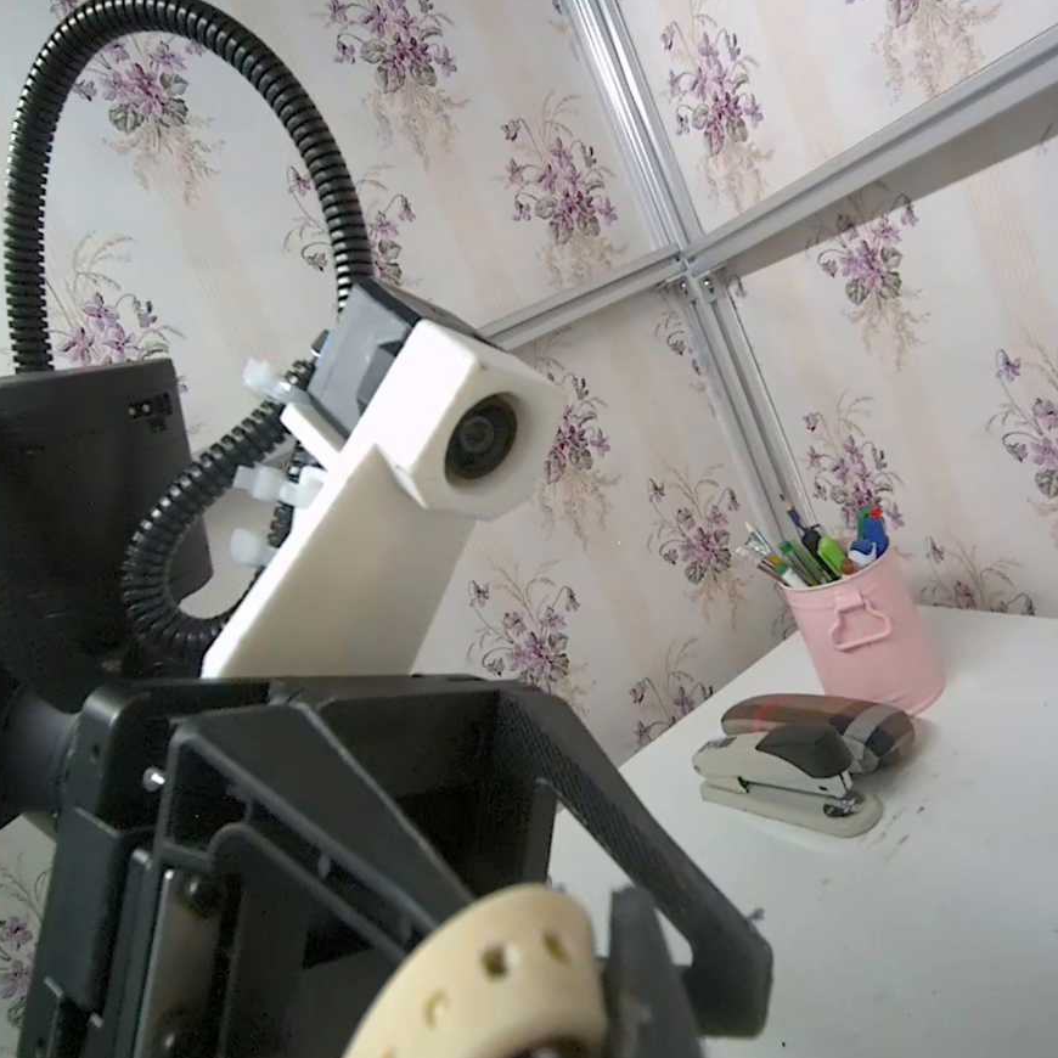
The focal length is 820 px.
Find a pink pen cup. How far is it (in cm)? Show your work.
Pixel: (876, 658)
Opposite edges: (814, 666), (920, 621)
Size in pixels = sqrt((920 - 814)^2 + (666 - 621)^2) = 115 px
Physical size ≈ 8.5 cm
Distance = focal length * physical size / size in pixels = 820 * 8.5 / 115 = 60.6 cm
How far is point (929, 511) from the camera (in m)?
0.770
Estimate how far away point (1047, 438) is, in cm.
64.7
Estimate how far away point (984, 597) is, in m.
0.748
